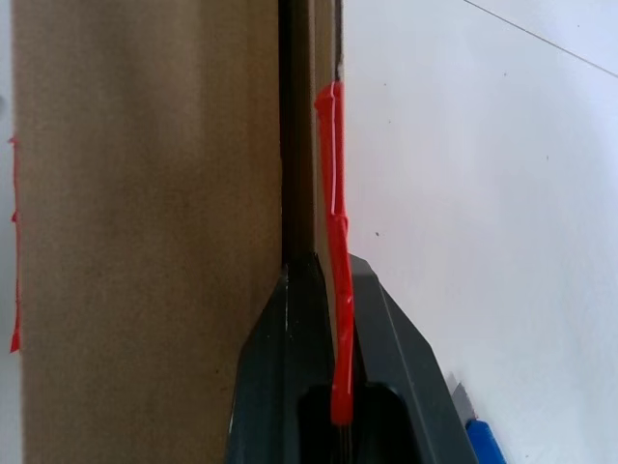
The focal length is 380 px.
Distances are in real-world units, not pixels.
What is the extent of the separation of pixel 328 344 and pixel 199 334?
1.53 inches

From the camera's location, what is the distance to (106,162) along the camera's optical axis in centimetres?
9.4

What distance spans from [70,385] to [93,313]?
0.016 meters

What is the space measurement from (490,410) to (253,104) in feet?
0.608

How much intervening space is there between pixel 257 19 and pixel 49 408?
11.2 cm

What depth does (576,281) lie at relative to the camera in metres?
0.213

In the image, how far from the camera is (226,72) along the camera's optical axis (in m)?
0.106

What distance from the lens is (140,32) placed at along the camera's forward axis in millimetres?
101

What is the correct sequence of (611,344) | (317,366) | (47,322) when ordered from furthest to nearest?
(611,344), (47,322), (317,366)

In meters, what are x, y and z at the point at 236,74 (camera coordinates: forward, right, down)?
(0.107, -0.019, -0.044)

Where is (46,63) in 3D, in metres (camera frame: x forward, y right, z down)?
(0.094, -0.064, -0.042)

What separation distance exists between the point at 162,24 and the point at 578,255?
23.9cm

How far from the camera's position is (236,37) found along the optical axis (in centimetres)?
10.8

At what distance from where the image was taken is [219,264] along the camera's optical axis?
0.094 m

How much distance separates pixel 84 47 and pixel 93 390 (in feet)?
0.275

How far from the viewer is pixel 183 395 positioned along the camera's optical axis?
0.086m

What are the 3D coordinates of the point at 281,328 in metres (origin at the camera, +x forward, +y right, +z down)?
(0.066, -0.004, 0.017)

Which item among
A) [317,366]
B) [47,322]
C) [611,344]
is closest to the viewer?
[317,366]

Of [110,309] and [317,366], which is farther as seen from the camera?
[110,309]

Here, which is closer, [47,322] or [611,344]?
[47,322]

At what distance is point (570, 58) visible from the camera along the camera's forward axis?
0.830 feet

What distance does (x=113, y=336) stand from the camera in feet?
0.280
